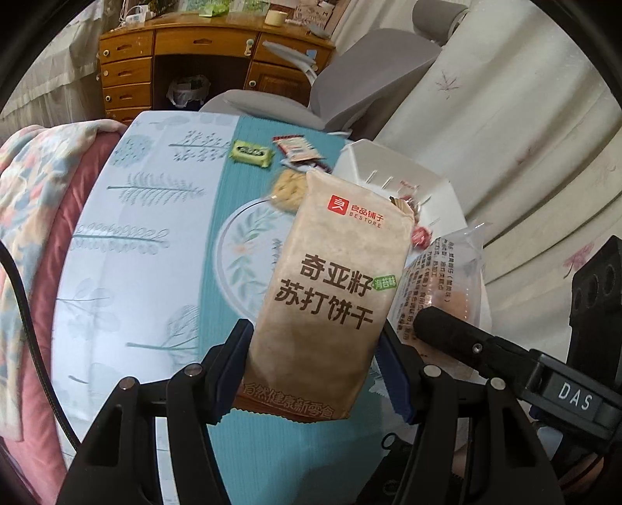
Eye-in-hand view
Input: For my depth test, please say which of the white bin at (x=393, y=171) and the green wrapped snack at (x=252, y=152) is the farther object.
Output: The white bin
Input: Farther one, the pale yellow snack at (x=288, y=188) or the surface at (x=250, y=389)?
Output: The pale yellow snack at (x=288, y=188)
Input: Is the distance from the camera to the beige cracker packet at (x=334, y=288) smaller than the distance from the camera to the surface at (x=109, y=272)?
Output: Yes
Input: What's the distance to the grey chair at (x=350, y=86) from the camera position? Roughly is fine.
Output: 0.56 m
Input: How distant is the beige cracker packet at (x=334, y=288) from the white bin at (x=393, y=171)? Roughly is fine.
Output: 0.39 m
